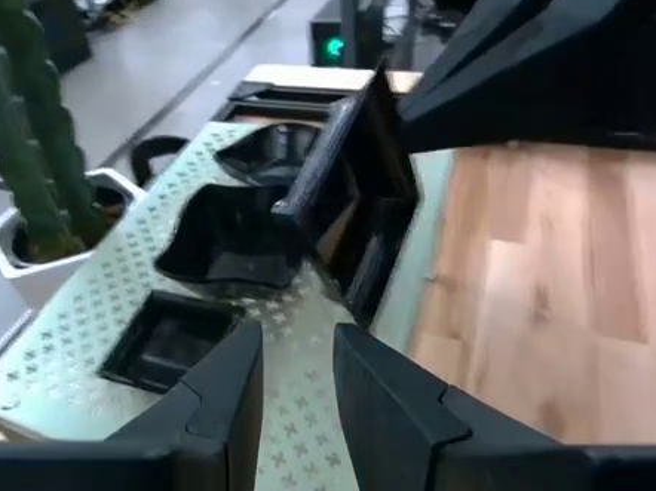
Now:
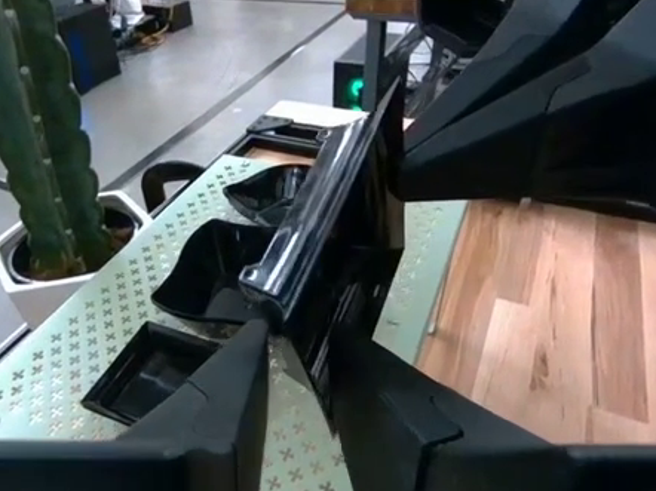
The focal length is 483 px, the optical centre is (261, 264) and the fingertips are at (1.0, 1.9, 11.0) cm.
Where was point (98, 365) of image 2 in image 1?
[109, 337]
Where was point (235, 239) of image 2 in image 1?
[229, 202]
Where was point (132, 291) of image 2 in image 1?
[133, 263]
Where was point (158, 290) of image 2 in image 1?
[160, 258]
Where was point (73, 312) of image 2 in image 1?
[76, 290]
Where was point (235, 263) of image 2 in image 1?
[232, 225]
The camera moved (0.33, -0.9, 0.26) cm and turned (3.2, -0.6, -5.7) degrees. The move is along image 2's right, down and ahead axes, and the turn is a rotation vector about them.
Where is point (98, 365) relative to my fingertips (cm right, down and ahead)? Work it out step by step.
In image 1: (109, 337)
Lens distortion: small
With the camera's turn undone = (109, 337) rotated by (-3.2, 0.6, 5.7) degrees = (105, 349)
Disparity in y = 349 − 365 = -16 px
Pixels from centre = 349 − 264 = 85 px
Depth = (focal length × move down − pixels from centre × move ahead) / disparity = (483 × (-0.9) − 85 × 0.26) / (-16) = (-434.7 − 22.1) / (-16) = -456.8 / (-16) = 28.6 cm
Right of the camera = (x − centre x) × depth / focal length = (98 − 261) × 28.6 / 483 = -9.7 cm
Down from the camera = (y − centre y) × depth / focal length = (365 − 264) × 28.6 / 483 = 6.0 cm
Offset = (right, down, depth) − fingertips = (-9.7, 6.0, 28.6) − (1.0, 1.9, 11.0) = (-10.7, 4.1, 17.6) cm
Between the fingers? no
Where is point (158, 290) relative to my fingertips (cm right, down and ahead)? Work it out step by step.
In image 1: (160, 258)
Lens distortion: small
With the camera's turn undone = (160, 258) rotated by (-3.2, 0.6, 5.7) degrees = (165, 275)
Disparity in y = 275 − 290 = -15 px
Pixels from centre = 275 − 264 = 11 px
Depth = (focal length × move down − pixels from centre × move ahead) / disparity = (483 × (-0.9) − 11 × 0.26) / (-15) = (-434.7 − 2.86) / (-15) = -437.56 / (-15) = 29.2 cm
Right of the camera = (x − centre x) × depth / focal length = (158 − 261) × 29.2 / 483 = -6.2 cm
Down from the camera = (y − centre y) × depth / focal length = (290 − 264) × 29.2 / 483 = 1.6 cm
Offset = (right, down, depth) − fingertips = (-6.2, 1.6, 29.2) − (1.0, 1.9, 11.0) = (-7.2, -0.3, 18.2) cm
Between the fingers? no
